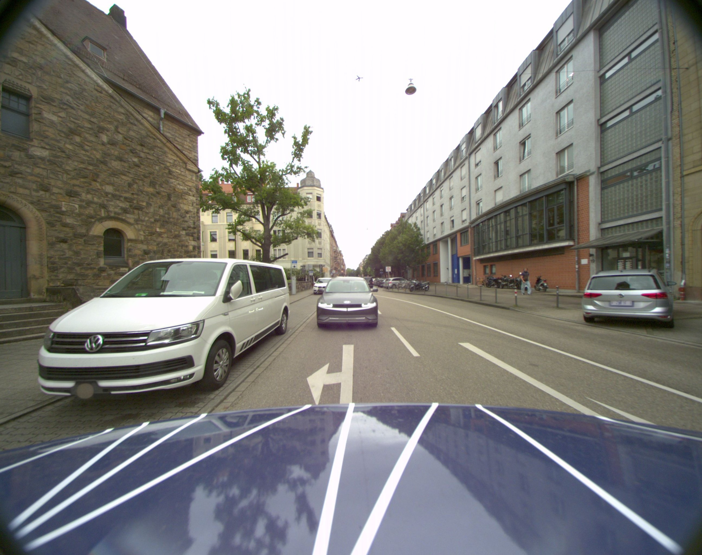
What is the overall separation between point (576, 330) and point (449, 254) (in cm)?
3361

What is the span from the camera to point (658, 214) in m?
11.6

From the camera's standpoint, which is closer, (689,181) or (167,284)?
(167,284)

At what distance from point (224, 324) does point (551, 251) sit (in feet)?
70.0

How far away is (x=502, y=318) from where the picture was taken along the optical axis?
9.99m

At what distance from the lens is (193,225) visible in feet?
38.6

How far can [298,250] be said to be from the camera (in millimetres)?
46597

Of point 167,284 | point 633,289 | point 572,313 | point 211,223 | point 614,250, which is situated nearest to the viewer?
point 167,284

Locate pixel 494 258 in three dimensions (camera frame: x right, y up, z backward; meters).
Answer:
(14.17, 2.11, -24.48)

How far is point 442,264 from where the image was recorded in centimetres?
3964

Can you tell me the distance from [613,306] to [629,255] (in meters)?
11.6

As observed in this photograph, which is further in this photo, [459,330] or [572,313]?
[572,313]

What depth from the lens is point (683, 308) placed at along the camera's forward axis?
375 inches

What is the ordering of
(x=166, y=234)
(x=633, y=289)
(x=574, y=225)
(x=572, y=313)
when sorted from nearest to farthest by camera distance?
(x=633, y=289) < (x=572, y=313) < (x=166, y=234) < (x=574, y=225)

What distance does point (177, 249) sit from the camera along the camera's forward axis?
11.1 metres

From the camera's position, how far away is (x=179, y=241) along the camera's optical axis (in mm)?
11195

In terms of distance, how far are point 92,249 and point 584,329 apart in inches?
650

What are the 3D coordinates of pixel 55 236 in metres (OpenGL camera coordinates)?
(-9.37, 1.37, -7.79)

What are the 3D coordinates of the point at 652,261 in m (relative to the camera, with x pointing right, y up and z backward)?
(16.30, 1.02, -13.40)

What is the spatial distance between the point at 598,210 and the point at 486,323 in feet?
40.2

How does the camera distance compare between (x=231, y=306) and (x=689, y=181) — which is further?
(x=689, y=181)

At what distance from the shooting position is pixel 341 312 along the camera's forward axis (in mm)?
7018

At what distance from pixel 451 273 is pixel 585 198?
21.5 meters
